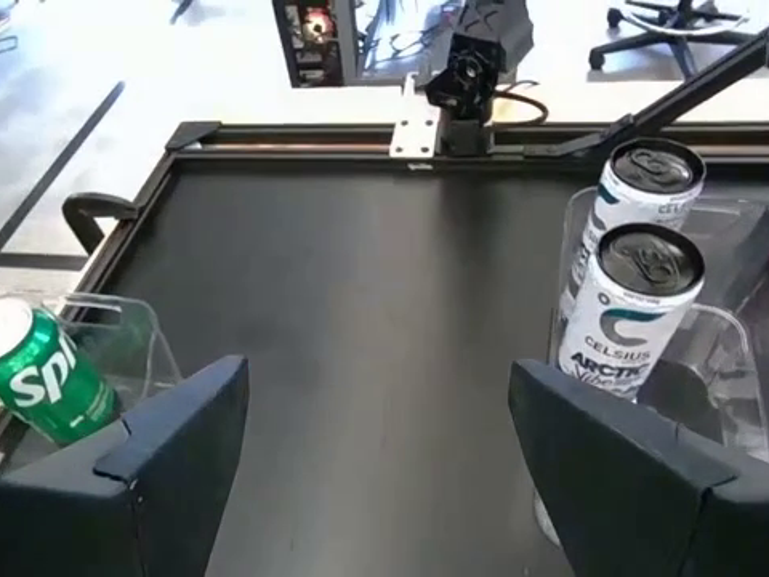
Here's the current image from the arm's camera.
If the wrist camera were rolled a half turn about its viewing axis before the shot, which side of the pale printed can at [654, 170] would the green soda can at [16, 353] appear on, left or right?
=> right
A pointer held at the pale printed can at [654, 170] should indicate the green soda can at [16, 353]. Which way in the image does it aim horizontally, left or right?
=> left
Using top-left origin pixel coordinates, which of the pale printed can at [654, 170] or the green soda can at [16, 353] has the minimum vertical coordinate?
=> the pale printed can
